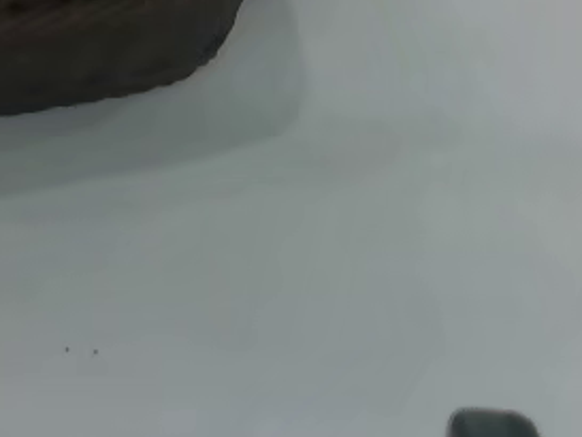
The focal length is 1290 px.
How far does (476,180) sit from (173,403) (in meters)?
0.148

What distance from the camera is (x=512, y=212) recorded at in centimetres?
49.7

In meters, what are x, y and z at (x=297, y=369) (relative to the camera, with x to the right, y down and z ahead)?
(0.002, 0.053, 0.455)

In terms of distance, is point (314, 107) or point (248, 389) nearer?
point (248, 389)

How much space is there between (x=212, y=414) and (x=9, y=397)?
6.9 centimetres

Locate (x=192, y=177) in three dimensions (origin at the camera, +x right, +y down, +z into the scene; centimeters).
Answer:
(-3.7, -1.5, 48.7)

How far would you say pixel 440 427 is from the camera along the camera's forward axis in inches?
17.82

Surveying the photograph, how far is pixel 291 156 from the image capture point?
496 mm

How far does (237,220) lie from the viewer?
0.480 m

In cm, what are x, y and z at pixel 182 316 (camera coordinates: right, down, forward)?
(-3.9, 3.5, 45.9)

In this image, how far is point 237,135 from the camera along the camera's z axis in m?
0.498

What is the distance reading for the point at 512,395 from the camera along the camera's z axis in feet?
1.513

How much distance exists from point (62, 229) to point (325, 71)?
0.410 feet

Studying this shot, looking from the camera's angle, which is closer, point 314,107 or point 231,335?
point 231,335

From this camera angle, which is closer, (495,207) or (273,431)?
(273,431)

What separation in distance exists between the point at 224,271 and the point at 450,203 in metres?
0.091

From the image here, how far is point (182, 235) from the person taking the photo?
0.474 m

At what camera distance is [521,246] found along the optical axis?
0.490 meters

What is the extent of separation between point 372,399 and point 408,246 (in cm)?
6.3

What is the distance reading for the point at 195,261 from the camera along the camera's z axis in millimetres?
470

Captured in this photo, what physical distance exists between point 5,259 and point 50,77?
69 millimetres
